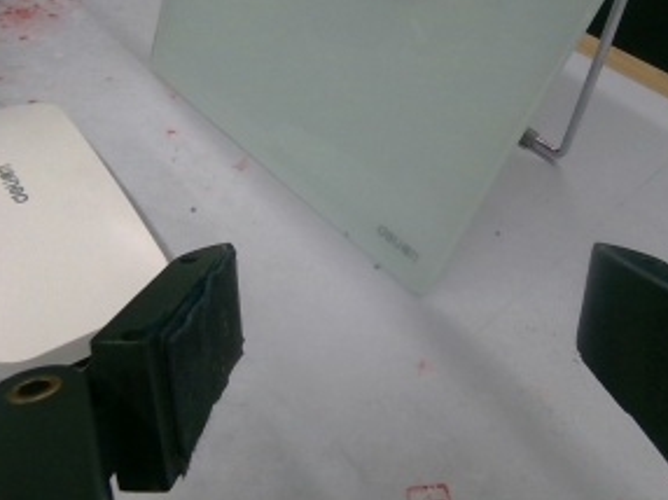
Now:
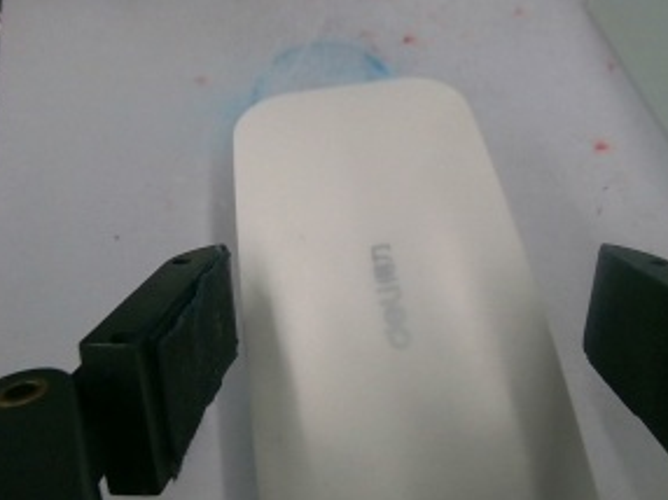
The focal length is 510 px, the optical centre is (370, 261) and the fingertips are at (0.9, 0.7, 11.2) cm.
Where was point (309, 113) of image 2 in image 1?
out of view
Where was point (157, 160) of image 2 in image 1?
out of view
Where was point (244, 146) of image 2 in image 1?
out of view
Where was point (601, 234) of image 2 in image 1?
[177, 170]
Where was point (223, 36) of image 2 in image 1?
out of view
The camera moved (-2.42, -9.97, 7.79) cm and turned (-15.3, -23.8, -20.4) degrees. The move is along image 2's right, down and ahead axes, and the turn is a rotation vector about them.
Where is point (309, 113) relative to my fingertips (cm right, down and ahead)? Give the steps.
Match in image 1: out of view, so can't triangulate
Estimated depth: about 12.2 cm
Right of the camera = (x - centre x) * depth / focal length = (309 - 370) * 12.2 / 510 = -1.5 cm
Down from the camera = (y - centre y) * depth / focal length = (113 - 261) * 12.2 / 510 = -3.5 cm
Offset = (right, down, depth) - fingertips = (-1.5, -3.5, 12.2) - (0.9, 0.7, 11.2) = (-2.4, -4.2, 1.0) cm
Would the fingertips close on that exact spot? no
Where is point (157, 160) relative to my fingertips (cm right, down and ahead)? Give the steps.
Match in image 1: out of view, so can't triangulate
Estimated depth: about 15.3 cm
Right of the camera = (x - centre x) * depth / focal length = (157 - 370) * 15.3 / 510 = -6.4 cm
Down from the camera = (y - centre y) * depth / focal length = (160 - 261) * 15.3 / 510 = -3.0 cm
Offset = (right, down, depth) - fingertips = (-6.4, -3.0, 15.3) - (0.9, 0.7, 11.2) = (-7.3, -3.7, 4.1) cm
Would the fingertips close on that exact spot? no
